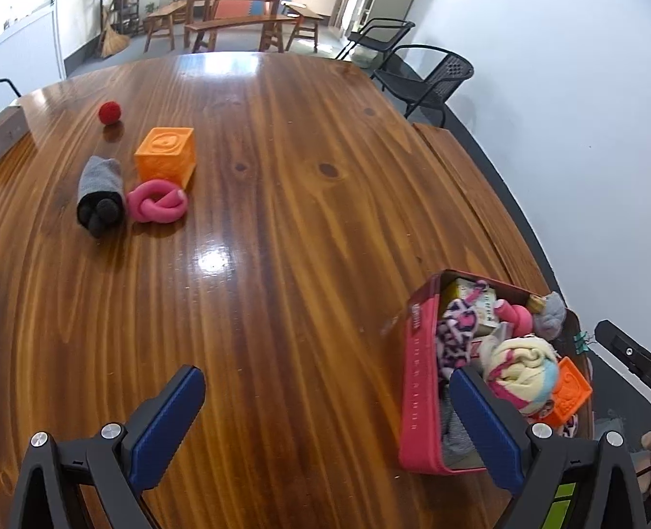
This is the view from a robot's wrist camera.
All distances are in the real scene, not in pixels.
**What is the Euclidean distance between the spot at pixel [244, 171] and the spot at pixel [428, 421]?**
32.3 centimetres

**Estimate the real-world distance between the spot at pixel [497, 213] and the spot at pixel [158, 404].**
117.3 centimetres

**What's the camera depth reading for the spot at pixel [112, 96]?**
38.9 centimetres

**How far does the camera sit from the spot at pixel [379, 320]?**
27.7 centimetres

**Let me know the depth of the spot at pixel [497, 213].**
98.5 centimetres

